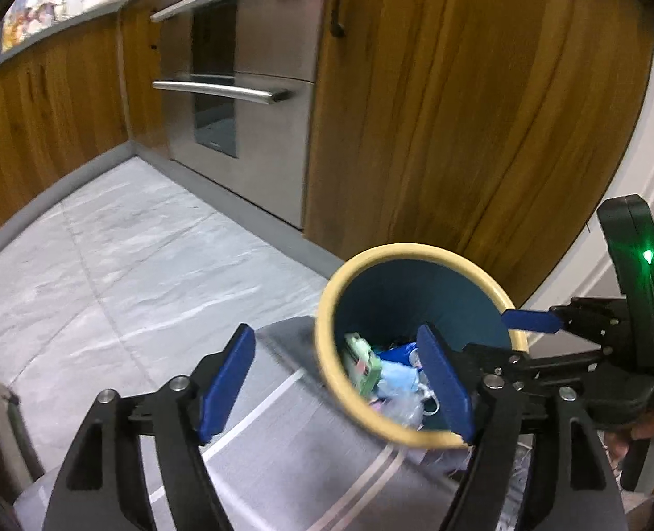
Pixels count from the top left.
Question: Is the grey marbled tile floor seen at (113, 244) in excess of 140 cm from the lens? Return a boolean.
Answer: false

Question: Check if the spot at (255, 267) is closer to camera than the spot at (301, 445). Return a boolean.
Answer: false

Question: what depth is the steel oven seen at (239, 92) at
Answer: approx. 38.6 cm

Question: How far apart, point to point, are the spot at (306, 420) and the grey marbled tile floor seen at (113, 244)?
Answer: approx. 77.6 cm

Question: How much distance separates the camera from the spot at (306, 420)?
Answer: approx. 22.4 cm

Question: Looking at this photo, what's the depth of the spot at (272, 43)?
Answer: approx. 34.0 cm

Question: distance camera the spot at (245, 60)
Answer: approx. 38.9 cm

Question: In this image, is the spot at (254, 87) over 30 cm away from the camera? Return a boolean.
Answer: true

